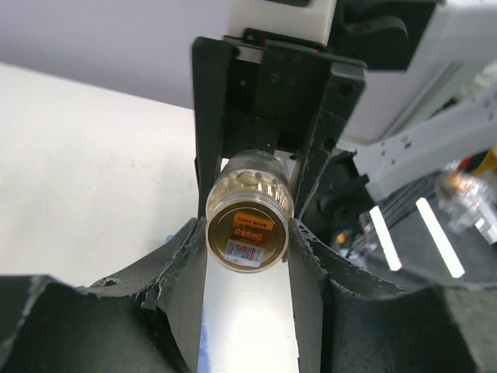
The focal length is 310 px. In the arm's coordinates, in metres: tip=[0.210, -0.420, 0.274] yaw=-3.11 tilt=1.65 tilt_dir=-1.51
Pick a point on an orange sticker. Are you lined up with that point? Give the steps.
Orange sticker: at (251, 229)
Going straight down, the gripper lands at: (249, 226)
Error right in the picture ~ -0.001 m
Error up in the picture ~ -0.006 m
Picture right, in the arm's axes = (cos(yaw), sin(yaw)) = (cos(-3.11), sin(-3.11)) = (-1.000, -0.032)
Picture up, in the arm's axes = (-sin(yaw), cos(yaw)) = (0.032, -1.000)
Move = error right * picture right + error up * picture up = -0.001 * (-1.000, -0.032) + (-0.006) * (0.032, -1.000) = (0.001, 0.006) m
Goal = tip + move = (0.210, -0.420) + (0.001, 0.006) = (0.211, -0.414) m
Length of the move = sqrt(0.001**2 + 0.006**2) = 0.006 m
Lined up (within 0.02 m)? 0.006 < 0.02, so yes
